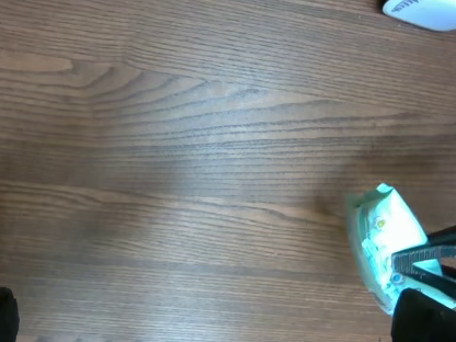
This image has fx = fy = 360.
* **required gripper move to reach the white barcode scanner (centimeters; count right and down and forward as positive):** (23, -8, 31)
